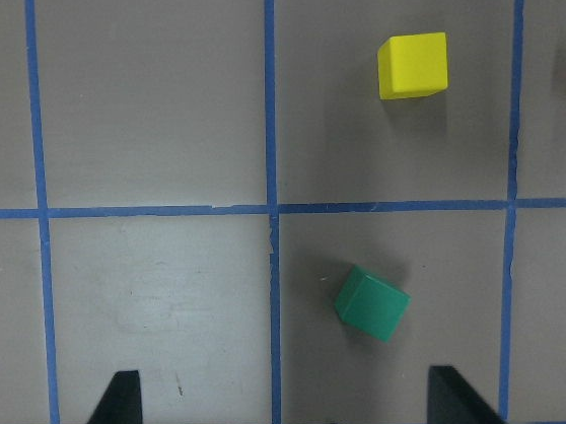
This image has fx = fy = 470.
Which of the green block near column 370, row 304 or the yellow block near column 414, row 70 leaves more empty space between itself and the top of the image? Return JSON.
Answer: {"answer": "the green block"}
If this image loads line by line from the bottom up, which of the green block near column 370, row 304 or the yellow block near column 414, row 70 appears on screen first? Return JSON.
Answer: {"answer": "the green block"}
